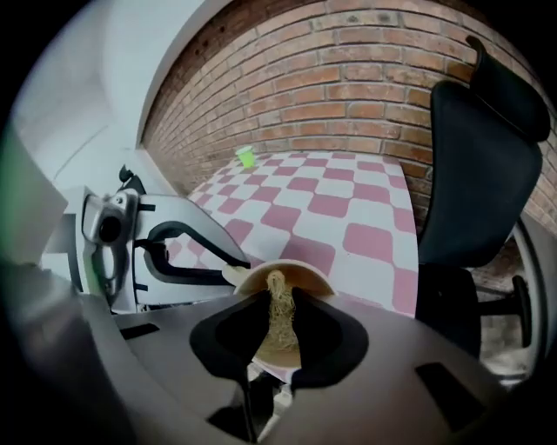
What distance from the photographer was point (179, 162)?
1213 mm

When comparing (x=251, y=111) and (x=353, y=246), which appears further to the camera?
(x=251, y=111)

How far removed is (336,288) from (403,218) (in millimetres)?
198

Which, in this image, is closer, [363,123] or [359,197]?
[359,197]

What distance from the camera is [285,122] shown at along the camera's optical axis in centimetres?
45.6

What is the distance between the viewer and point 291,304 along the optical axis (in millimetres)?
98

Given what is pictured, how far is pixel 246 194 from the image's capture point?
406 millimetres

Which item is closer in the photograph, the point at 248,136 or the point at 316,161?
the point at 316,161

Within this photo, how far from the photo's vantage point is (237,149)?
69.6 centimetres

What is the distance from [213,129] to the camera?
645 mm

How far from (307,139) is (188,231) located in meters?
0.54

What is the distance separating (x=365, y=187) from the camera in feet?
0.95

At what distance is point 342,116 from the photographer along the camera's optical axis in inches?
13.47

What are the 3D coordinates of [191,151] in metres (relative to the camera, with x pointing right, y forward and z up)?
(-0.772, 0.933, 0.638)

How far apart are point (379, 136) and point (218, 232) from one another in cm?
53.3

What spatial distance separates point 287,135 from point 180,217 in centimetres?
55.9

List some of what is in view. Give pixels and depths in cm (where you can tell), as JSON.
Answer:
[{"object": "cup", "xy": [288, 275]}, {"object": "straw-coloured fibre scrubber", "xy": [278, 313], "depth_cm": 9.9}]

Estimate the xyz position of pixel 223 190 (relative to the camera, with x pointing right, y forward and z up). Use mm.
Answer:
(-220, 475, 131)
